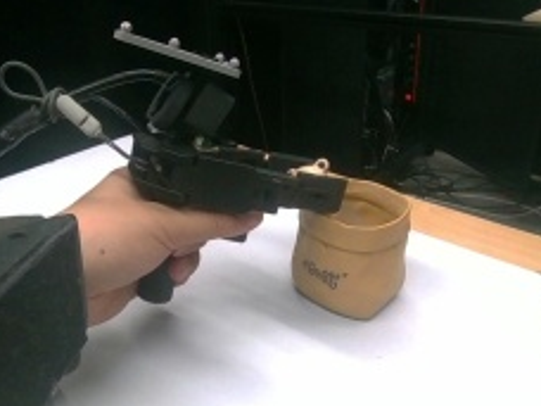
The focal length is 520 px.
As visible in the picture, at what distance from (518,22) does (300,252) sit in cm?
92.3

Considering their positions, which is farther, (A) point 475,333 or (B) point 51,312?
(A) point 475,333

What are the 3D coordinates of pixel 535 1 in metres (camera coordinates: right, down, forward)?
(0.895, -0.683, 1.745)

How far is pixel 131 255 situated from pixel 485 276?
28.0cm

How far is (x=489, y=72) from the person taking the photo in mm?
1825

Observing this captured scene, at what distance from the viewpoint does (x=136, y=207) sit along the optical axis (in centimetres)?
29.9

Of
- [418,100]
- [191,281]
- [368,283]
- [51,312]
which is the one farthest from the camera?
[418,100]

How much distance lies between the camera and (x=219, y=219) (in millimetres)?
310

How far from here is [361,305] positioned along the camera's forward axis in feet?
1.181

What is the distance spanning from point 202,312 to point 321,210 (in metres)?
0.121

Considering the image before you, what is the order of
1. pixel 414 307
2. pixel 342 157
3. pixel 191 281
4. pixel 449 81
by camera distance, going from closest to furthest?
pixel 414 307, pixel 191 281, pixel 342 157, pixel 449 81

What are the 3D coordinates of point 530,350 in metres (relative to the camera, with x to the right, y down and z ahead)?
(0.170, 0.097, 0.339)

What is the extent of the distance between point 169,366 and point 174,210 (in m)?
0.106

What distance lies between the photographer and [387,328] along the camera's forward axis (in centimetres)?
36.1

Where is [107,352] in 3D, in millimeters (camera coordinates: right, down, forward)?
(-109, 101, 345)

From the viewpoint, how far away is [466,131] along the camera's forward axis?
6.557ft

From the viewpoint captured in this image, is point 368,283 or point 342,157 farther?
point 342,157

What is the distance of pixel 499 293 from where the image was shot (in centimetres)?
39.4

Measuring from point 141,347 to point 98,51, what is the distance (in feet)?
3.824

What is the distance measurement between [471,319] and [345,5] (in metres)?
1.345

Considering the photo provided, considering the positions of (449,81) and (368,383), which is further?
(449,81)

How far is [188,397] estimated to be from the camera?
1.017 feet

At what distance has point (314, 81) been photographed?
158.7cm
